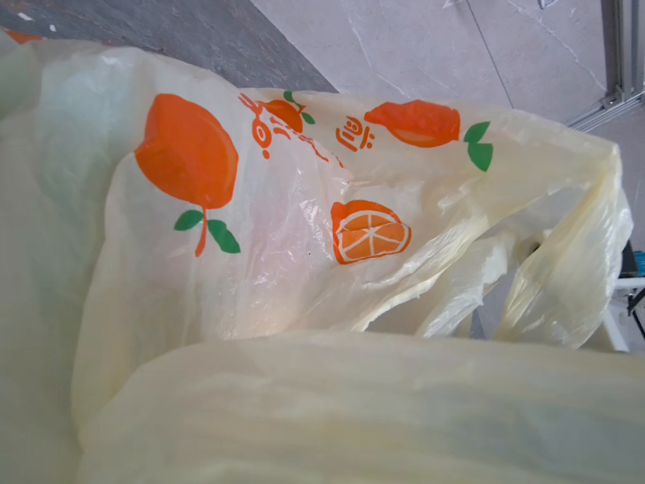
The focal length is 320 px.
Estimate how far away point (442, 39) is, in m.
0.55
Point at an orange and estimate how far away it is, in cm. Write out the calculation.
Position in the image: (372, 232)
Edge pixels: (332, 234), (406, 225)
Size in the image = sqrt((406 - 332)^2 + (234 - 225)^2) = 75 px
Actual size: about 4.6 cm
Distance = focal length * actual size / size in the image = 320 * 4.6 / 75 = 19.6 cm
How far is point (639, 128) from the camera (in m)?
0.67
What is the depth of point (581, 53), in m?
0.60
